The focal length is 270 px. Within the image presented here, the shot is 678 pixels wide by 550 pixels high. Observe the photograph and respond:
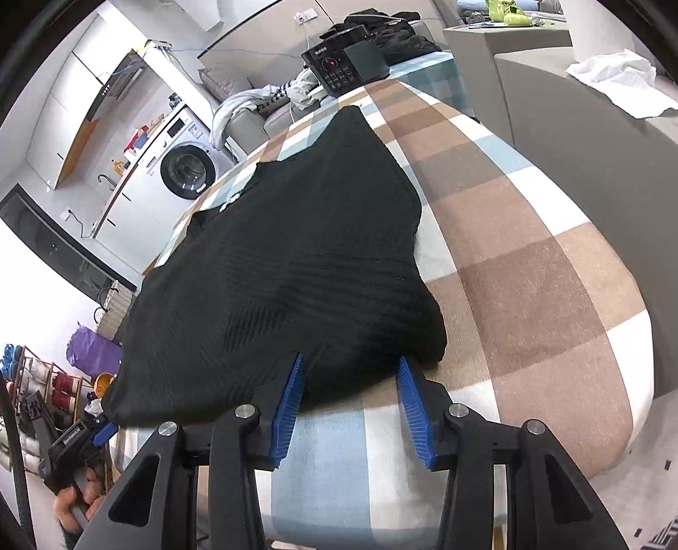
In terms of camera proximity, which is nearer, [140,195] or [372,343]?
[372,343]

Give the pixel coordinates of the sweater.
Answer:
(295, 256)

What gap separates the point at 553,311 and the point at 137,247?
11.610 feet

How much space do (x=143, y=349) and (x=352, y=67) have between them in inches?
42.44

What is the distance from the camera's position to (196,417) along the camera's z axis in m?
0.179

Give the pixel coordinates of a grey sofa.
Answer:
(601, 125)

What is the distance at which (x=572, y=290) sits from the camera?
0.104m

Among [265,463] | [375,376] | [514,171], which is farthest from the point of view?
[514,171]

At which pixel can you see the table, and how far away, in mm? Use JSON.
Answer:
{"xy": [535, 277], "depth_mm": 121}

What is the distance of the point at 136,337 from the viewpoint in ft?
1.103

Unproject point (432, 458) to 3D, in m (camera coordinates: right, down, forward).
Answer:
(0.026, 0.052, 0.059)

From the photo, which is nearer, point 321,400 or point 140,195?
point 321,400

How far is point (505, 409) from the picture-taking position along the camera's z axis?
3.72 inches

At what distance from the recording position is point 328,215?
0.680ft

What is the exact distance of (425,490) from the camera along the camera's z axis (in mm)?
90

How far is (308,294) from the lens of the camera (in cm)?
17.3

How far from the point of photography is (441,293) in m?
0.149

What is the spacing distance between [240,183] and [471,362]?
1.750 feet

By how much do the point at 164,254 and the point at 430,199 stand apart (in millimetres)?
644

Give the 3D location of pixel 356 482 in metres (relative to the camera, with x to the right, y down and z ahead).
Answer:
(0.008, 0.107, 0.108)
